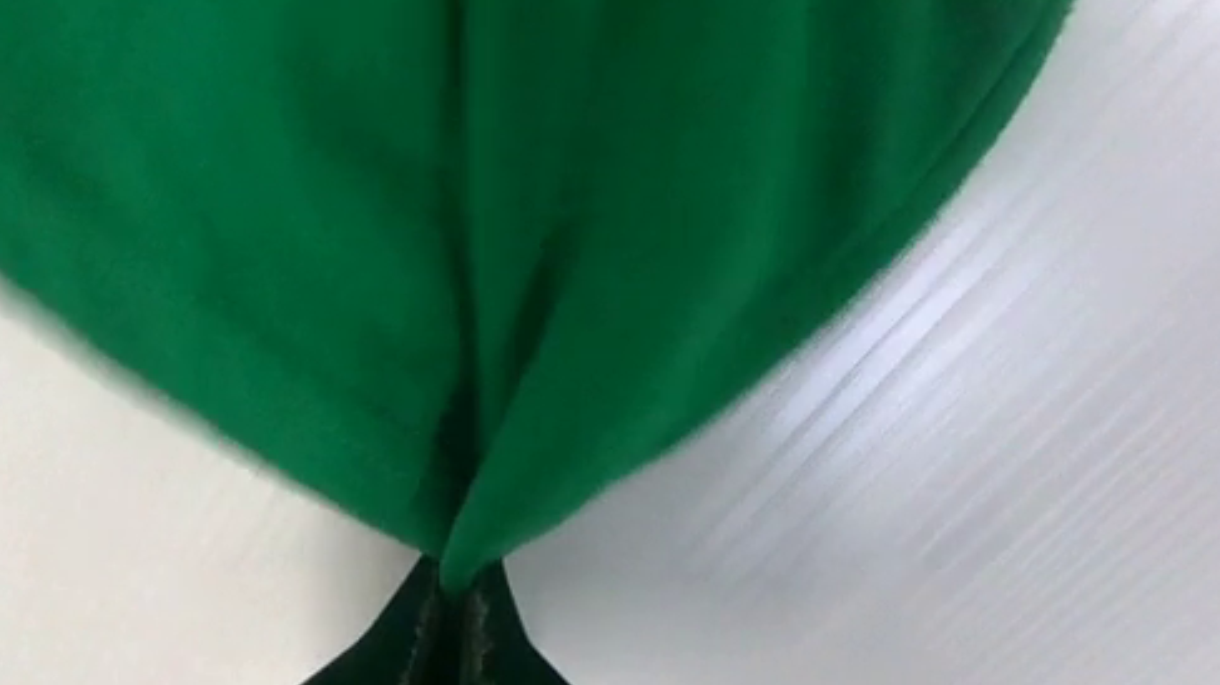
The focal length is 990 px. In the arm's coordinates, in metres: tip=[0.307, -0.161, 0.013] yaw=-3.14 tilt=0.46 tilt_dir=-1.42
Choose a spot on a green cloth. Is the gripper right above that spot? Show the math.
Green cloth: at (445, 161)
Spot straight below the gripper: (463, 551)
Offset right in the image ≈ -0.001 m
Offset up in the image ≈ 0.060 m
Image right, in the arm's axes = (cos(yaw), sin(yaw)) = (cos(-3.14), sin(-3.14)) = (-1.000, -0.002)
Image up, in the arm's axes = (-sin(yaw), cos(yaw)) = (0.002, -1.000)
Move = offset right · image right + offset up · image up = -0.001 · (-1.000, -0.002) + 0.060 · (0.002, -1.000) = (0.001, -0.060) m
New position = tip + move = (0.307, -0.161) + (0.001, -0.060) = (0.308, -0.221) m
Length of the move = √(0.001² + (-0.060)²) = 0.060 m
Lined up (within 0.02 m)? 0.060 ≥ 0.02, so no
